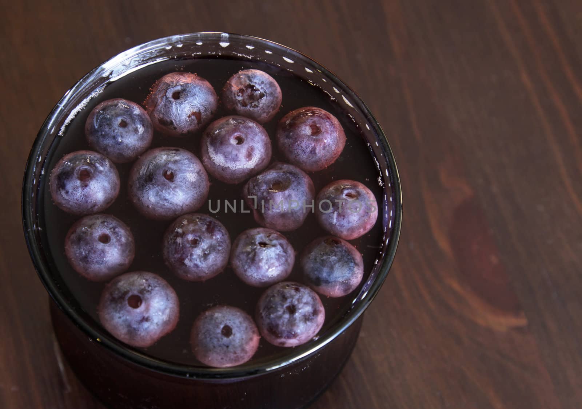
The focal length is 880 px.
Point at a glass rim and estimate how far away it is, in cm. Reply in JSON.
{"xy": [176, 366], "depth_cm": 16.6}
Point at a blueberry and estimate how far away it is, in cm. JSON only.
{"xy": [167, 183], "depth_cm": 17.8}
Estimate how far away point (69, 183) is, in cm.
17.7
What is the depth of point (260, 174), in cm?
18.5
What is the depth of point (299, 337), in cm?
17.3
